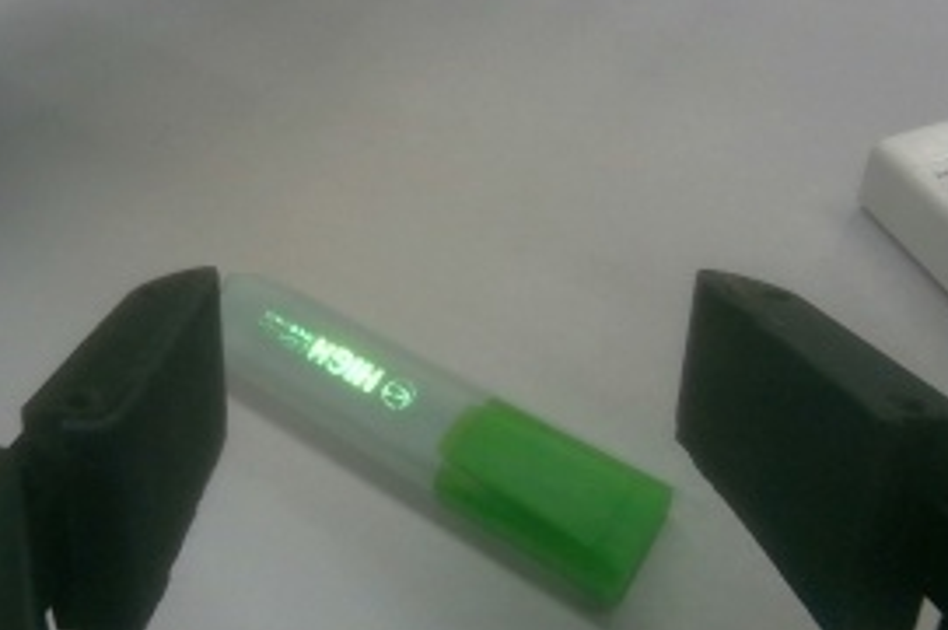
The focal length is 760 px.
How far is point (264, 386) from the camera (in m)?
0.19
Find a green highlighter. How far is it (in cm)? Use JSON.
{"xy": [571, 505], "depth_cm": 13.8}
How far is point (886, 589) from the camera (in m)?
0.07
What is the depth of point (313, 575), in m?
0.16
